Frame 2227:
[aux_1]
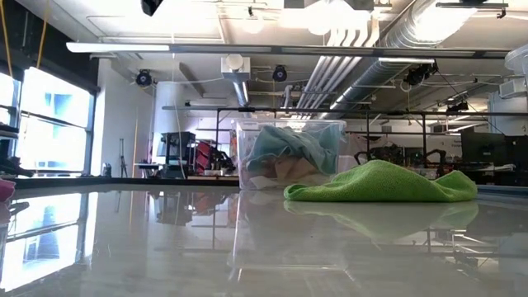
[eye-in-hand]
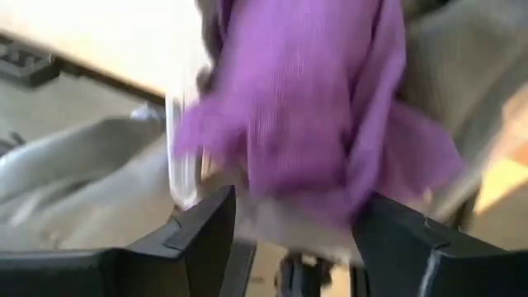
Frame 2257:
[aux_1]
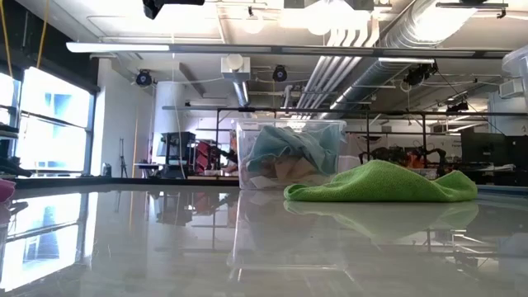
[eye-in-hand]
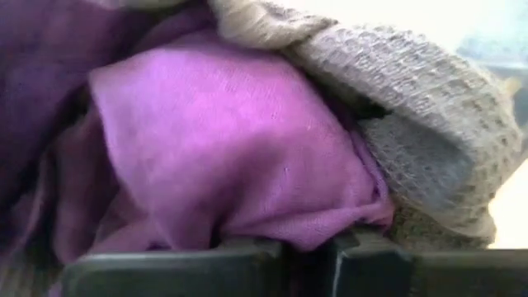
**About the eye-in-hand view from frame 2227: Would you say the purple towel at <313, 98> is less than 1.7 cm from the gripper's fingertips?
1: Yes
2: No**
2

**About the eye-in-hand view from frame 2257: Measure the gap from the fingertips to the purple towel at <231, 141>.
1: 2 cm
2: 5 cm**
2

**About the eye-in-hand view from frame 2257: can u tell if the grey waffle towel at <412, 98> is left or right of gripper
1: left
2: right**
2

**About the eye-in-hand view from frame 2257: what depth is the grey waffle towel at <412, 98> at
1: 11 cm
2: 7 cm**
2

